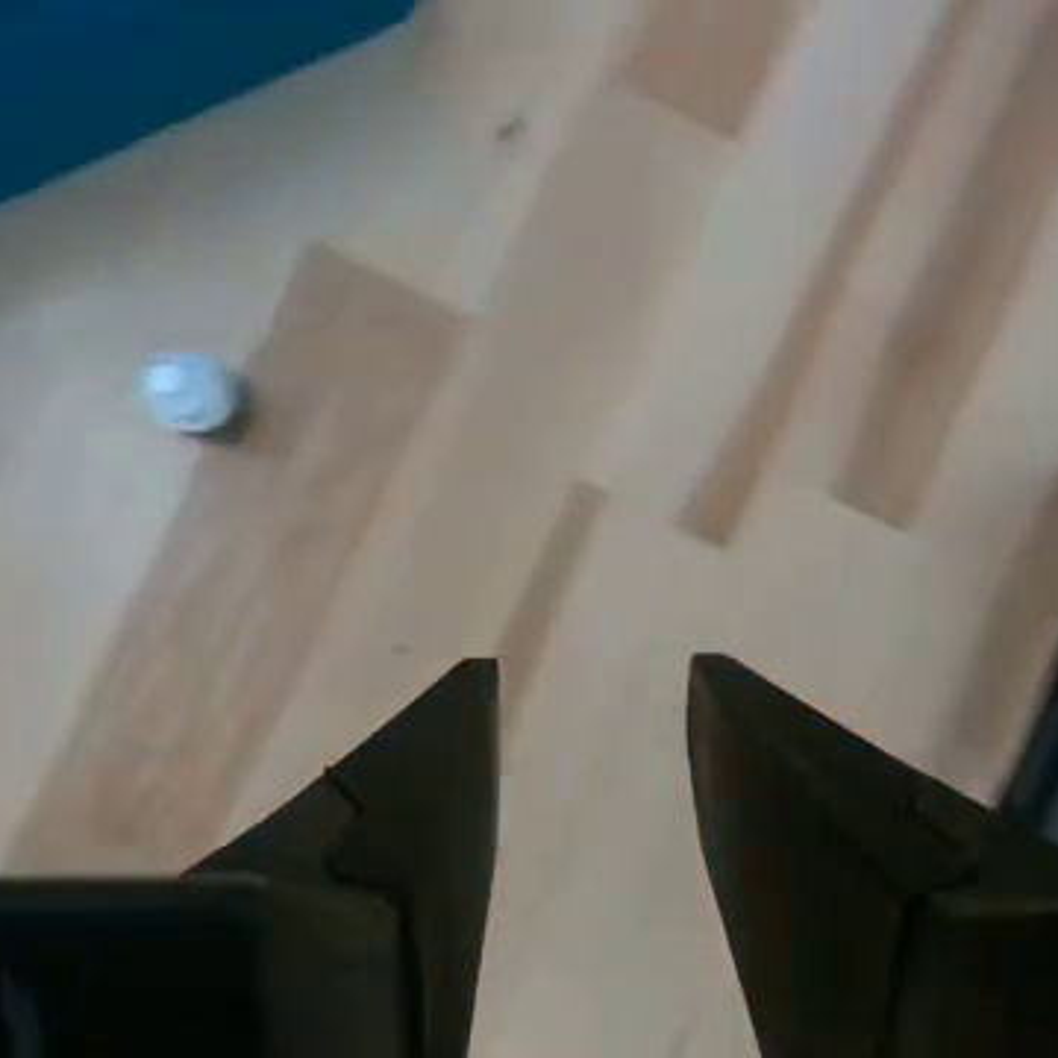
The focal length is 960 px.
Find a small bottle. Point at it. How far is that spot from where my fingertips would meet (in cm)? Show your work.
Where the fingertips would meet: pixel (603, 704), depth ≈ 11.0 cm
Small bottle: pixel (192, 383), depth ≈ 20.6 cm
Forward = object depth - fingertip depth = 20.6 - 11.0 = 9.6 cm
Right of the fingertips ≈ -8.0 cm
Down from the fingertips ≈ -5.3 cm
Straight-line distance = sqrt(forward^2 + right^2 + down^2) = sqrt(9.6^2 + (-8.0)^2 + (-5.3)^2) = 13.6 cm
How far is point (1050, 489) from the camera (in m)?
0.265
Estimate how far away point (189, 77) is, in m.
0.223
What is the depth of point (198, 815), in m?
0.246
